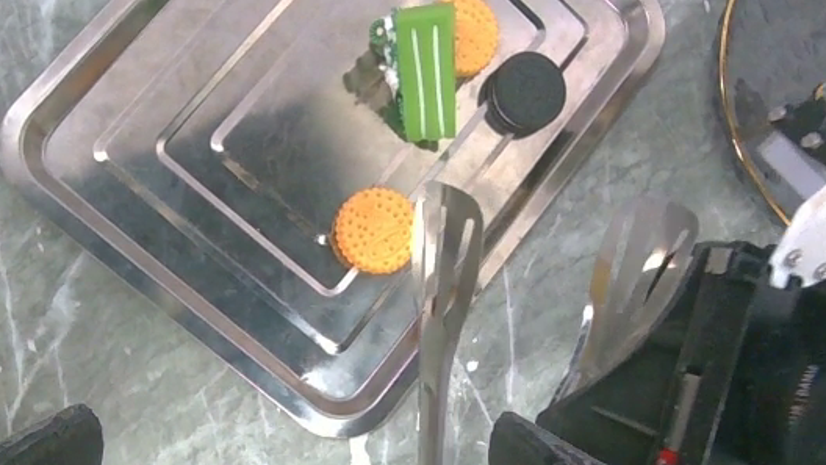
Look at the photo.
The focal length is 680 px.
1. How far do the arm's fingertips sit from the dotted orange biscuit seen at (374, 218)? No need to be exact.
25 centimetres.
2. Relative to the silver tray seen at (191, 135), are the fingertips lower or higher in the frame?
Lower.
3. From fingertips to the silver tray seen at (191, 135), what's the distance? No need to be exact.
27 centimetres.
